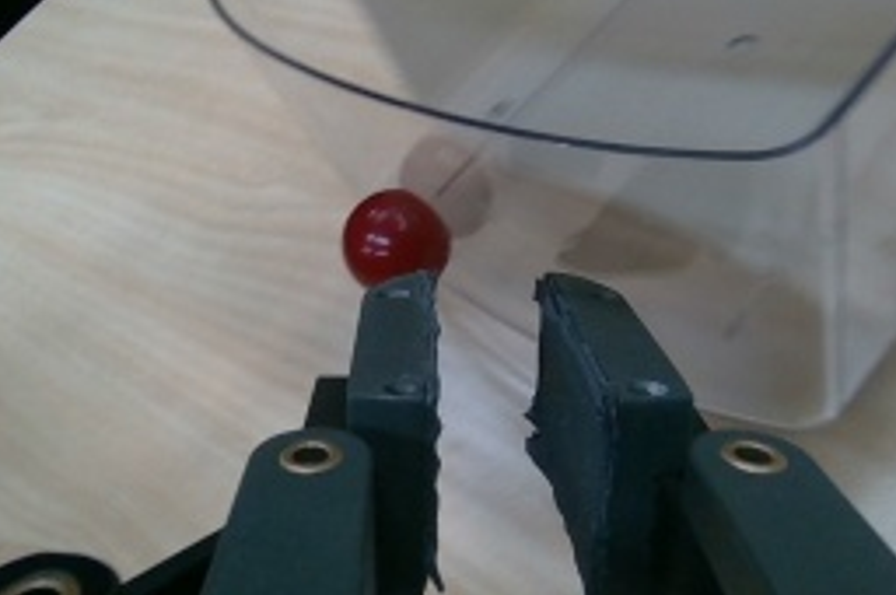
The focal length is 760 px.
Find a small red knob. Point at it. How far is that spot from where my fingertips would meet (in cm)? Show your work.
Where the fingertips would meet: at (485, 334), depth: about 11.2 cm
Small red knob: at (397, 239), depth: about 16.0 cm
Ahead = object depth - fingertip depth = 16.0 - 11.2 = 4.8 cm
Right of the fingertips: about -1.5 cm
Down from the fingertips: about -1.7 cm
Total distance = sqrt(ahead^2 + right^2 + down^2) = sqrt(4.8^2 + (-1.5)^2 + (-1.7)^2) = 5.3 cm
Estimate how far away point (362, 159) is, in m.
0.231
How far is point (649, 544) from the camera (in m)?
0.077
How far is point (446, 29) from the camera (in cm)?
25.2
